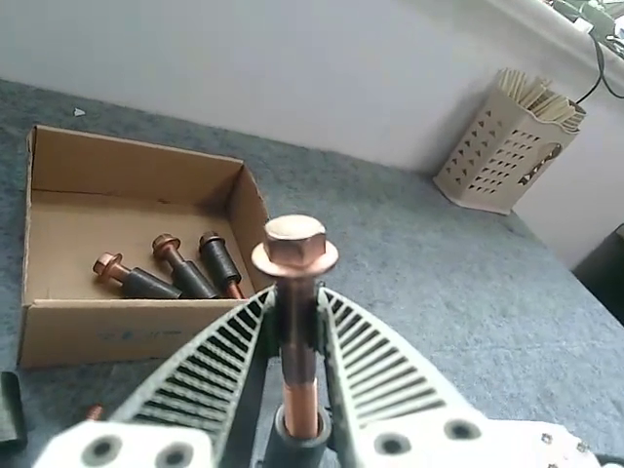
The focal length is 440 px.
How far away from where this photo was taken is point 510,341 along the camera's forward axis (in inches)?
17.38

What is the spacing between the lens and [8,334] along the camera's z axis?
23.2 cm

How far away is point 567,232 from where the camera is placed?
97.8 cm

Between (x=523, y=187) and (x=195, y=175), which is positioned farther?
(x=523, y=187)

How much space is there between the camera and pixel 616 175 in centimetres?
87.2

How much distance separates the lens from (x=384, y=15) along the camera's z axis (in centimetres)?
47.5

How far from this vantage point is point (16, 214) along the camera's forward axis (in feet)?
0.96

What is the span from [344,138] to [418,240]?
0.17 m

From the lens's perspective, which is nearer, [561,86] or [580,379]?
[580,379]

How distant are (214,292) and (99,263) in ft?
0.24

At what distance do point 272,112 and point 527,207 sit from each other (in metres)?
0.56

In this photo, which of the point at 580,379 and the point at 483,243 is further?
the point at 483,243

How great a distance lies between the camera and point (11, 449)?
0.19 m

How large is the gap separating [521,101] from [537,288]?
25.2cm

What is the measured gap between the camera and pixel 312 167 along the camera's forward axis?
0.54 metres

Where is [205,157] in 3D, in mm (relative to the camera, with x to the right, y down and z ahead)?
(-85, -61, 352)

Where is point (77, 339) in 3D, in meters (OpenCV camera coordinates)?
(-0.116, 0.053, 0.219)

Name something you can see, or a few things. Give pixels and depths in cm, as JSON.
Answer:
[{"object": "copper bolt", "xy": [295, 292], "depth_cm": 11.1}, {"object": "pale perforated holder", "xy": [508, 145], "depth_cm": 58.9}]
